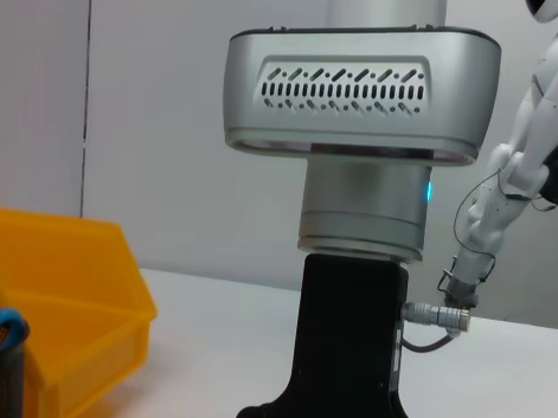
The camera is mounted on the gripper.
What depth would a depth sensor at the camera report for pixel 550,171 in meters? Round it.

1.92 m

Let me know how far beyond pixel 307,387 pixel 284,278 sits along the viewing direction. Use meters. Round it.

0.52 m

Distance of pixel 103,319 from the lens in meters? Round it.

0.52 m

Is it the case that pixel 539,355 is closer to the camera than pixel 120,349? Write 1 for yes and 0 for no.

0

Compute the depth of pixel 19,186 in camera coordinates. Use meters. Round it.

0.76 m

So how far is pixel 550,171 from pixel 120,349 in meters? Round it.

1.67 m

